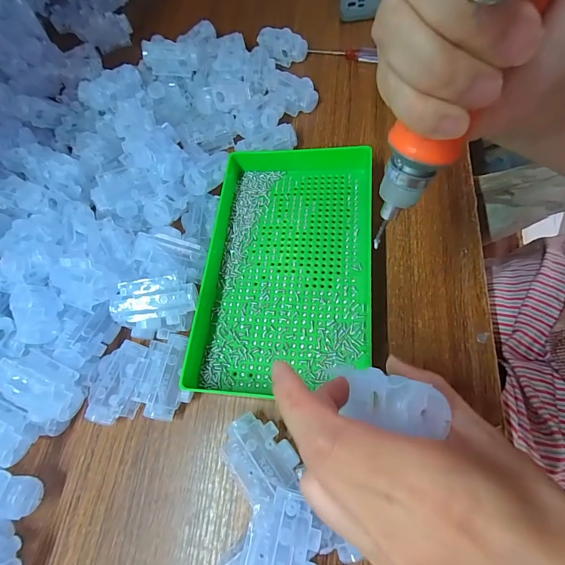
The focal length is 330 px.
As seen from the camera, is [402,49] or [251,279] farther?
[251,279]

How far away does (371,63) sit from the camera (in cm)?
41.4

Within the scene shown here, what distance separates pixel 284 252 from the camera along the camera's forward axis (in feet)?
1.041

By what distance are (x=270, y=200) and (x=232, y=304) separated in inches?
4.63

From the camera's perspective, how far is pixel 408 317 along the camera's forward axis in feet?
0.943

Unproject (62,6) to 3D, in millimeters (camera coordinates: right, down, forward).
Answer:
(-357, -448, 534)

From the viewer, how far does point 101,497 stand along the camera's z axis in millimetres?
268

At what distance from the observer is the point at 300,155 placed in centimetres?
33.3

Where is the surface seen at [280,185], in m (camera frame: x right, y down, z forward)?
(-0.002, -0.104, 0.351)

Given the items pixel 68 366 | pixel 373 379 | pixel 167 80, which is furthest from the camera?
pixel 167 80

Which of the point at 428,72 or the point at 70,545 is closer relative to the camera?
the point at 428,72

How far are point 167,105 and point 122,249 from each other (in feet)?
0.719

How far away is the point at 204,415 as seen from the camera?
11.03 inches

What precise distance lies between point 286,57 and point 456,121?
386mm

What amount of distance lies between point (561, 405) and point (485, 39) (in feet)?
1.129

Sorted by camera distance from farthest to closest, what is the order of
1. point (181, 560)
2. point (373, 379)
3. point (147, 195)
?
point (147, 195) → point (181, 560) → point (373, 379)

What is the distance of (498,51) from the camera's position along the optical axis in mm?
109

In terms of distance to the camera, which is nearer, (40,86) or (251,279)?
(251,279)

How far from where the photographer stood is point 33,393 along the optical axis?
249 mm

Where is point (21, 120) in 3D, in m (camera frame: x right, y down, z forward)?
(-0.323, -0.201, 0.407)

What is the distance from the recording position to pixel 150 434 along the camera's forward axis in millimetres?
282

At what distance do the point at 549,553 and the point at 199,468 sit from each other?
0.231 m

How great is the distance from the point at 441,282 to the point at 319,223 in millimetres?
125
